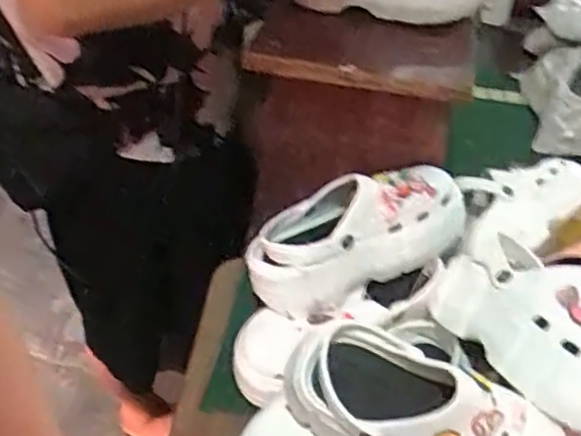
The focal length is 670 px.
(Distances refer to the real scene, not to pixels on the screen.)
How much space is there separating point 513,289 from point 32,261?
68.3 centimetres

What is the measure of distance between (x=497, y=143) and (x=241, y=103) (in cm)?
44.9

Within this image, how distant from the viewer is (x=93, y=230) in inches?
35.75

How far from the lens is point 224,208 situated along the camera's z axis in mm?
887

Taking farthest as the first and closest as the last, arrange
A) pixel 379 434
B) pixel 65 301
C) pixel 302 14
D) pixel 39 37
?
pixel 65 301
pixel 302 14
pixel 39 37
pixel 379 434

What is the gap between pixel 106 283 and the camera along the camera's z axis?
3.117 feet

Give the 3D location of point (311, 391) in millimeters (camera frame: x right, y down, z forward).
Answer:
(18, 144, 551)

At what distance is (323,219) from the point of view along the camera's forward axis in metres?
0.74

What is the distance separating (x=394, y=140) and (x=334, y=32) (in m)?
0.15

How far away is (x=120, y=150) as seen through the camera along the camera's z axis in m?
0.80

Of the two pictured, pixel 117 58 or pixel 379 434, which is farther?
pixel 117 58

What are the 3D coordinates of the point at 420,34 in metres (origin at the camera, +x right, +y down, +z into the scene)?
(0.156, -0.220, 0.804)

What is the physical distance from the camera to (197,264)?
2.988ft

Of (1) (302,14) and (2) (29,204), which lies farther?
(2) (29,204)

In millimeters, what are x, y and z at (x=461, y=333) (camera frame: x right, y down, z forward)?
(164, 111, 630)

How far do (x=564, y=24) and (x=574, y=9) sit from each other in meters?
0.05

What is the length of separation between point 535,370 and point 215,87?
0.49 metres

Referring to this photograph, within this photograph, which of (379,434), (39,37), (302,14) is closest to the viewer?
(379,434)

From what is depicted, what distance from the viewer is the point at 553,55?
117.2 cm

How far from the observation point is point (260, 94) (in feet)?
2.71

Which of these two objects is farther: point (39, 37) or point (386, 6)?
point (386, 6)

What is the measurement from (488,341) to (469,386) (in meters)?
0.09

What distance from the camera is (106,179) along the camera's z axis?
0.87 metres
